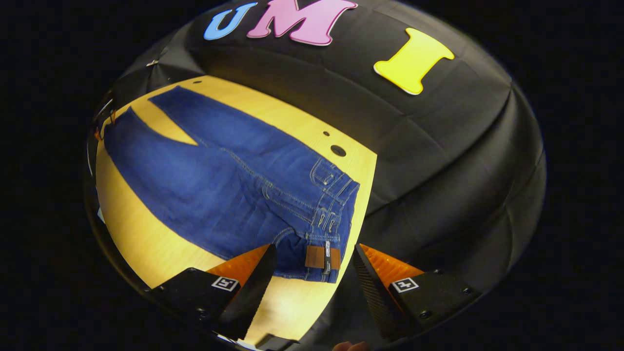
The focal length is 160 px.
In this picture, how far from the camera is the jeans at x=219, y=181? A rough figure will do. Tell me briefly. Around 0.26m.
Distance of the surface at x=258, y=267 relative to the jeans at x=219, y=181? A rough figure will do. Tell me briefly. I'd say 0.22m.
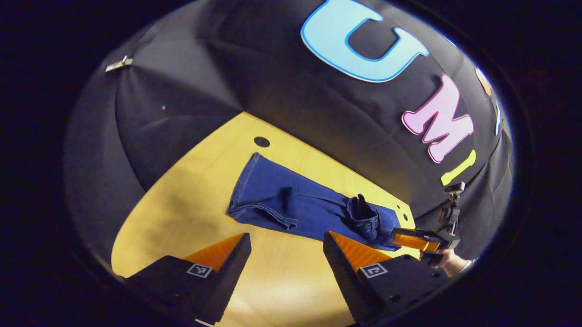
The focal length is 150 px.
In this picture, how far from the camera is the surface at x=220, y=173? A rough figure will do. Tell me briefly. Around 0.30m.
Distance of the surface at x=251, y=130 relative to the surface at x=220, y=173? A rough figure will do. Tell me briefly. I'd say 0.22m.
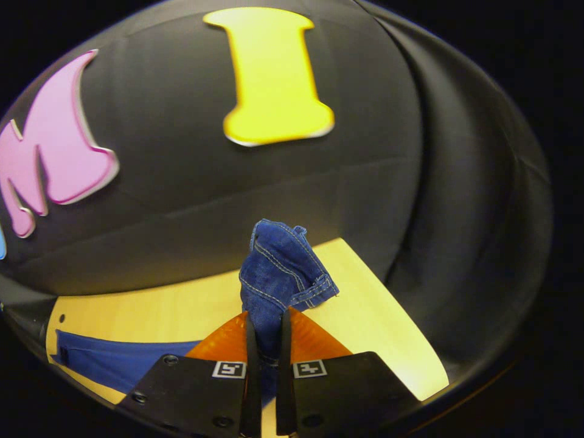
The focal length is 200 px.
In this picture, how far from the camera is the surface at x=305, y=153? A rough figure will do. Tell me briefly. Around 0.32m.
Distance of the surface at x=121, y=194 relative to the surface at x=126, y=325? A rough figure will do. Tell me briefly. I'd say 0.33m.
